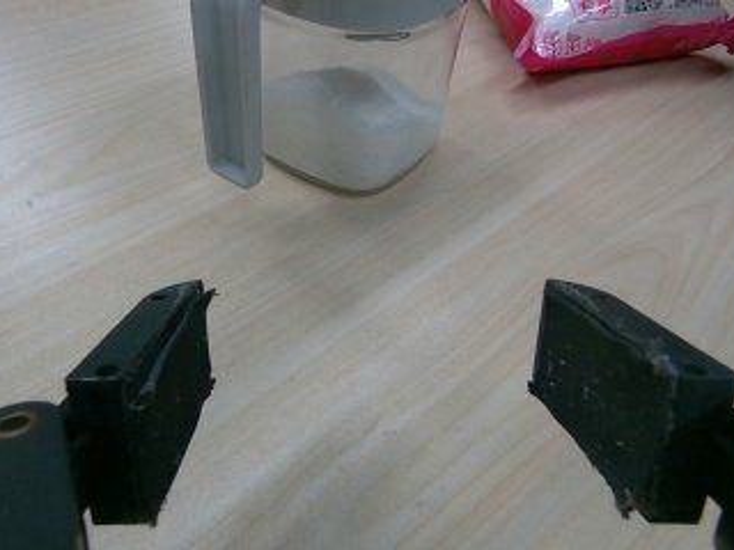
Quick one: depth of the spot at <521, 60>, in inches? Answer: The depth is 10.7 inches.
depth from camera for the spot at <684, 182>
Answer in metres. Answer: Depth: 0.231 metres.
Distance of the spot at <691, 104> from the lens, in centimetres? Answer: The spot at <691, 104> sits about 28.2 centimetres away.
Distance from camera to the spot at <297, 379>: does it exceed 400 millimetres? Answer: No
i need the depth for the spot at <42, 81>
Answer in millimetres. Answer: Depth: 261 millimetres.
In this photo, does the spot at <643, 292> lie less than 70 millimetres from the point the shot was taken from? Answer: No
